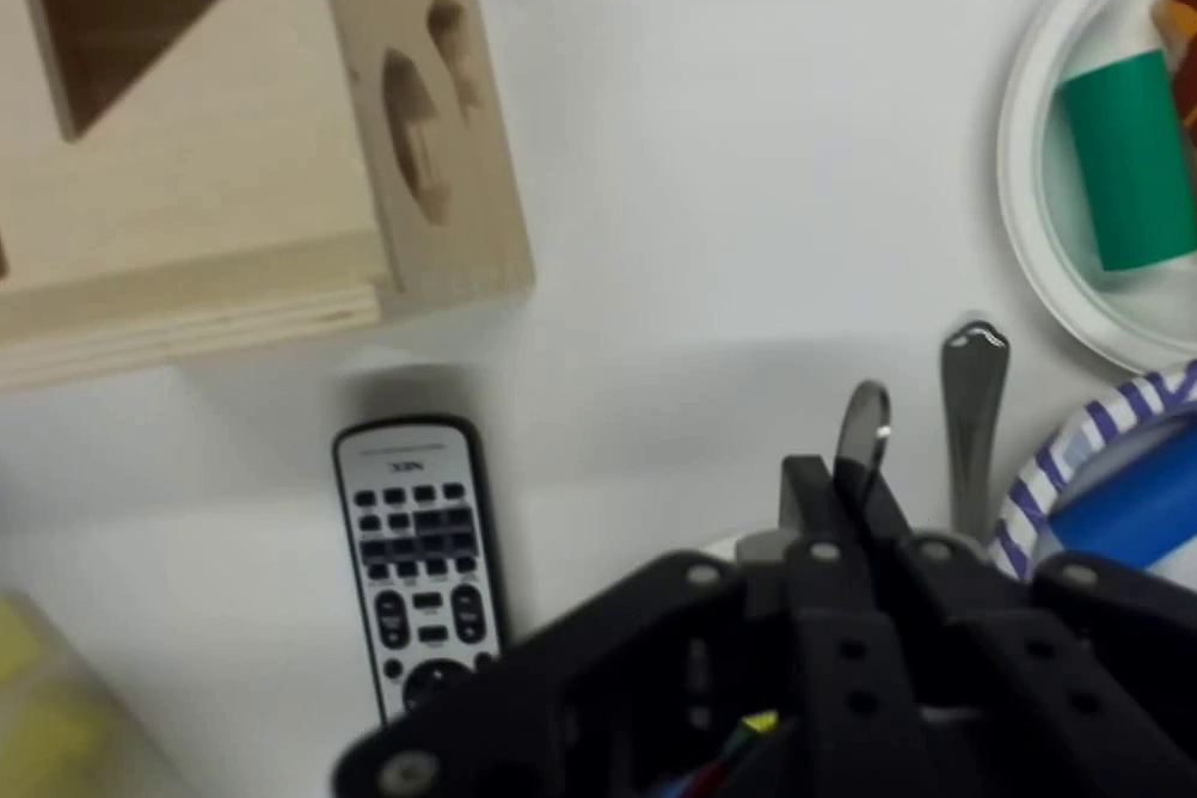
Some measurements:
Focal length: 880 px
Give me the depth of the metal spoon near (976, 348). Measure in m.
0.298 m.

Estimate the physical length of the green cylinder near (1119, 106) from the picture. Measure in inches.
2.4 in.

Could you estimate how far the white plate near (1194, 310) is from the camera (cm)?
29.0 cm.

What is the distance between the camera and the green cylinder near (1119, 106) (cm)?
25.8 cm.

